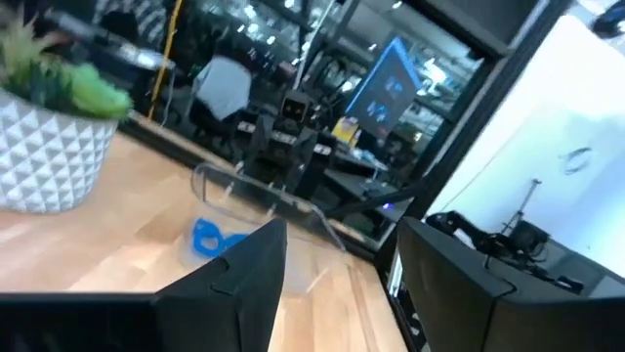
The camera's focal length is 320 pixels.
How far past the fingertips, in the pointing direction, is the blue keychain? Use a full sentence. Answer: The blue keychain lies ahead of the gripper tips, along the gripper axis, by 14.1 inches.
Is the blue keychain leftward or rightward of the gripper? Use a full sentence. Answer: Horizontally, the blue keychain is offset from the gripper to the left.
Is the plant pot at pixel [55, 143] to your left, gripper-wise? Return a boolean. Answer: True
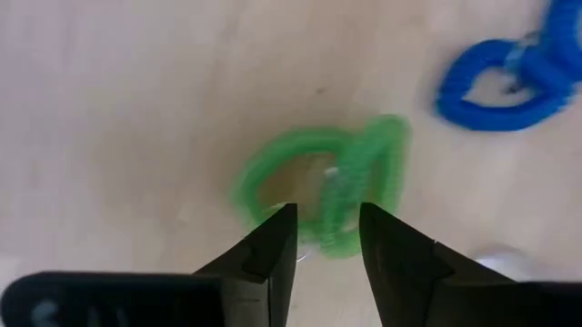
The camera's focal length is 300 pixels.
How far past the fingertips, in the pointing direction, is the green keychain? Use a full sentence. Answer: The green keychain lies ahead of the gripper tips, along the gripper axis, by 0.4 inches.
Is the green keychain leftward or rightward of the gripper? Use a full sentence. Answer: Horizontally, the green keychain is offset from the gripper to the right.
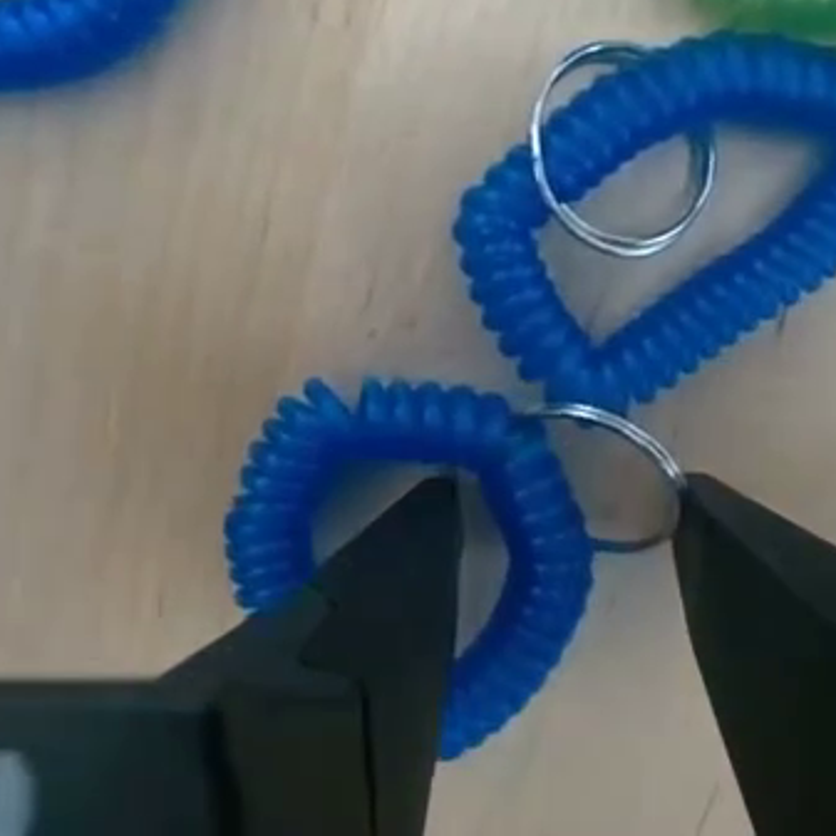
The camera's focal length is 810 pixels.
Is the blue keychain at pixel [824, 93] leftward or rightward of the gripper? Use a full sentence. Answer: Horizontally, the blue keychain at pixel [824, 93] is offset from the gripper to the right.
